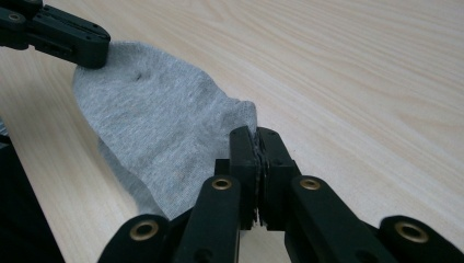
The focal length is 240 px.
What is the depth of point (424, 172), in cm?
15.8
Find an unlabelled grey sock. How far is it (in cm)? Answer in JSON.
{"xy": [161, 115], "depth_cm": 14.2}
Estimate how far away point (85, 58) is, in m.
0.157
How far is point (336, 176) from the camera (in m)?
0.163
